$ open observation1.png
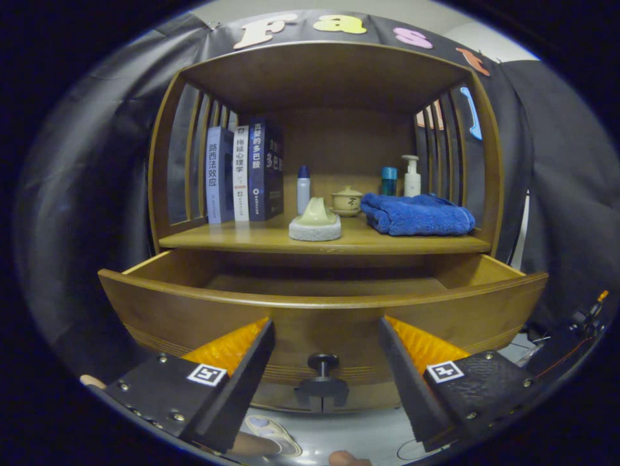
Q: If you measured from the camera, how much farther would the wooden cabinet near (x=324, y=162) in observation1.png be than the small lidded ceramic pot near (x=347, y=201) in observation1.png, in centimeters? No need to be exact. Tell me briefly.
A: About 10 centimeters further away.
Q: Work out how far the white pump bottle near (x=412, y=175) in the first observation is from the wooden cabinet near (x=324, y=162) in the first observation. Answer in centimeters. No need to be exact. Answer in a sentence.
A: I'd say 25 centimeters.
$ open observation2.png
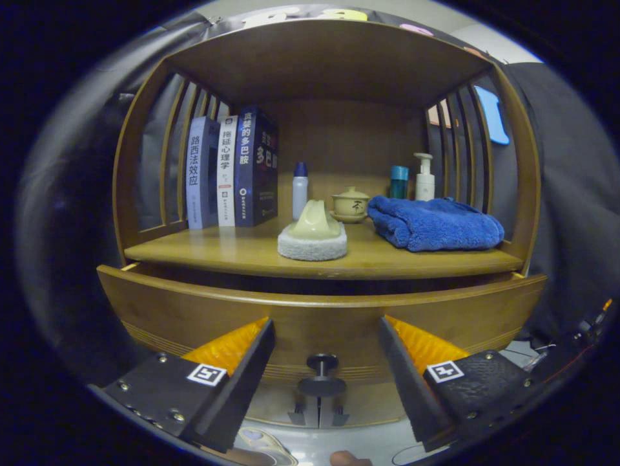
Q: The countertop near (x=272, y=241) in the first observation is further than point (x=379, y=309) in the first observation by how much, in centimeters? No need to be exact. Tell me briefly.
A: Estimated 15 centimeters.
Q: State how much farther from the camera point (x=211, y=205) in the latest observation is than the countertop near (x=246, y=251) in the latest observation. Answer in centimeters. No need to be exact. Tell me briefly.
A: Roughly 15 centimeters farther from the camera.
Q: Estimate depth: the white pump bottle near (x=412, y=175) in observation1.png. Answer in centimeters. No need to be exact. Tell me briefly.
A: Somewhere near 47 centimeters.
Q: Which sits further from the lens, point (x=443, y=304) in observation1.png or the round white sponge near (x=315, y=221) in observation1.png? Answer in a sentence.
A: It's the round white sponge near (x=315, y=221) in observation1.png.
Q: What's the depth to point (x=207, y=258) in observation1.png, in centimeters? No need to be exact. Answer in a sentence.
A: It's 40 centimeters away.
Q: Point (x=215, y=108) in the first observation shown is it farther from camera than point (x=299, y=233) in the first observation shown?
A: Yes
